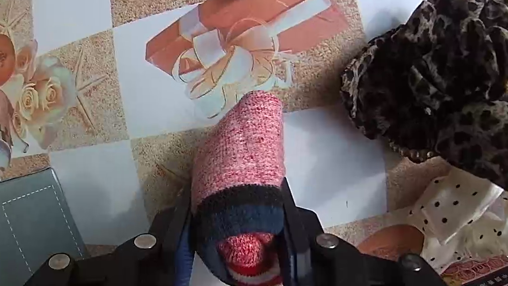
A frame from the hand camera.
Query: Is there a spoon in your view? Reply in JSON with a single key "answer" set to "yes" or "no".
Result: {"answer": "no"}
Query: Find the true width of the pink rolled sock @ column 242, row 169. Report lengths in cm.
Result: 2.8 cm
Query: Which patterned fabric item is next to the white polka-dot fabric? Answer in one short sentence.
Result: The leopard-print fabric item is next to the white polka-dot fabric.
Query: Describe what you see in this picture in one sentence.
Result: A gripper is around a pink and dark blue knitted item above a checkered surface printed with roses, starfish and a ribbon-tied gift, with leopard-print and polka-dot fabric on the right and a grey-blue item with white stitch-like lines on the left.
